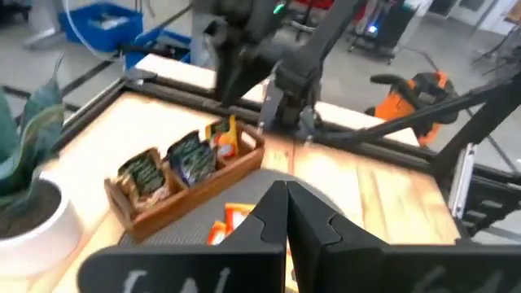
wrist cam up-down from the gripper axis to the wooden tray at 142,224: down: 5.8 inches
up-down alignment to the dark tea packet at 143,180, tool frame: down: 3.9 inches
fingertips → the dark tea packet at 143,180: 11.2 inches
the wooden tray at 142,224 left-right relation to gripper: left
